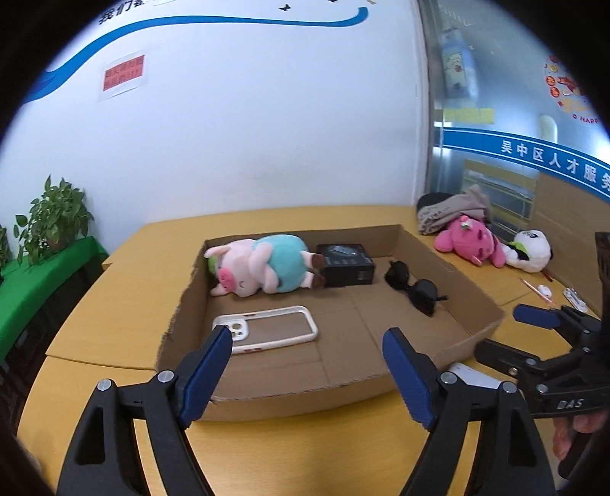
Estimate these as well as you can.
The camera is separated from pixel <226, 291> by 40.2 centimeters.
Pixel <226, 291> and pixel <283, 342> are 15.9 centimeters apart.
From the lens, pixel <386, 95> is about 80.6 centimeters away.
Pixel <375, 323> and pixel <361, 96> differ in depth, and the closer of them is pixel <375, 323>.
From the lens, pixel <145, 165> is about 74.7 centimeters away.
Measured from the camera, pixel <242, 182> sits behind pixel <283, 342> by 58.9 centimeters.
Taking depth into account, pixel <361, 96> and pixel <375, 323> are 93.7 centimeters apart.
